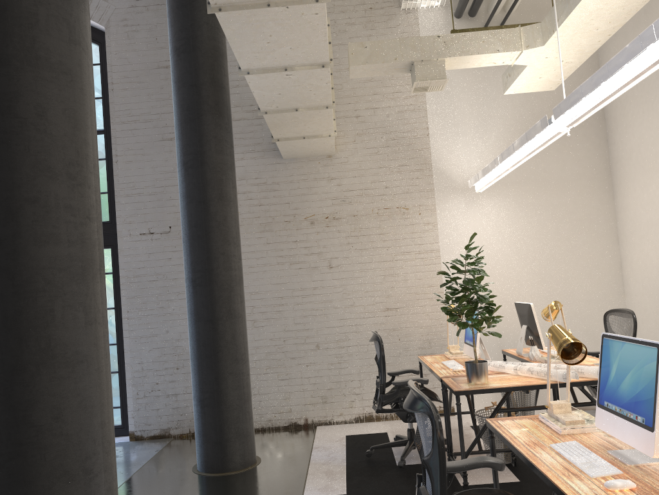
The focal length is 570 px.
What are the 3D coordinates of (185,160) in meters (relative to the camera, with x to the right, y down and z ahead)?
(-1.28, -0.86, 5.09)

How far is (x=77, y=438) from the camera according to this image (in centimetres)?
198

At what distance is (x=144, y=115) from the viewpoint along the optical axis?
655 cm

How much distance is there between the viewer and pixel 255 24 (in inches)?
126

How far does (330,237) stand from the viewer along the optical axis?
21.1 ft

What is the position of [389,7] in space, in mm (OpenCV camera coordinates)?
(690, -2851, 6545)

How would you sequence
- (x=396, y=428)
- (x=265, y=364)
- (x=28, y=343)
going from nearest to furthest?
(x=28, y=343) < (x=396, y=428) < (x=265, y=364)

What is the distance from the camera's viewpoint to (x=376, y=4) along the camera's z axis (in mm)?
6550

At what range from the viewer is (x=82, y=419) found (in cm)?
200

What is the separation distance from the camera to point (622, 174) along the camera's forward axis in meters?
6.13

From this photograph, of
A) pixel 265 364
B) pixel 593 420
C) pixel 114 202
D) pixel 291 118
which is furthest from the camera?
pixel 114 202

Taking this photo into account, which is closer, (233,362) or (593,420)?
(593,420)

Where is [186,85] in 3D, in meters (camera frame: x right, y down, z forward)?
(-1.27, -1.53, 5.10)

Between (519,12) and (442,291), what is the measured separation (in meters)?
3.29

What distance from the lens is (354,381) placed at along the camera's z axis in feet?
20.7

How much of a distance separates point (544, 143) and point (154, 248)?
4322 mm

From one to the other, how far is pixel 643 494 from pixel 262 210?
506 centimetres

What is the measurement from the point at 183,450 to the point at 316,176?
3228 millimetres

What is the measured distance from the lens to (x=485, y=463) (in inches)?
99.5

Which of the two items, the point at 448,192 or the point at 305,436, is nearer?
the point at 305,436

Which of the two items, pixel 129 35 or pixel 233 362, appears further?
pixel 129 35

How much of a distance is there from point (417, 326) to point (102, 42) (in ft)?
16.5

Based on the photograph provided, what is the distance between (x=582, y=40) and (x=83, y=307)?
3.74 metres
